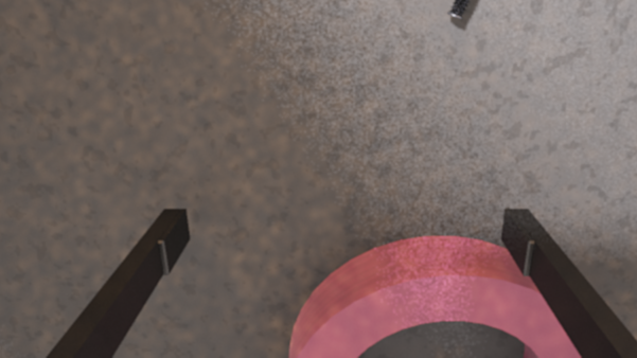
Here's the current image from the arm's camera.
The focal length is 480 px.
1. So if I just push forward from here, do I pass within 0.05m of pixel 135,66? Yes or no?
no
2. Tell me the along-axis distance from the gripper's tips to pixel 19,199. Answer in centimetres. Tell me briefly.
The axial distance from the jaws to pixel 19,199 is 0.9cm.
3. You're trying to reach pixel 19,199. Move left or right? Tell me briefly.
In this image, pixel 19,199 sits on the gripper's left.
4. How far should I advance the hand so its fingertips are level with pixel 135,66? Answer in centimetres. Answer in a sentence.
The forward offset of pixel 135,66 from the gripper's fingertips along the tool axis is 0.9cm.
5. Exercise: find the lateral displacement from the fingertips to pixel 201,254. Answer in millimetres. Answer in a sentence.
Taken left-right from the claw, pixel 201,254 is located 51mm to the left.
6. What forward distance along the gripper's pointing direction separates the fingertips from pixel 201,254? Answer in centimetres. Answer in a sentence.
The forward distance from the fingertips along the approach axis to pixel 201,254 is 1.1cm.
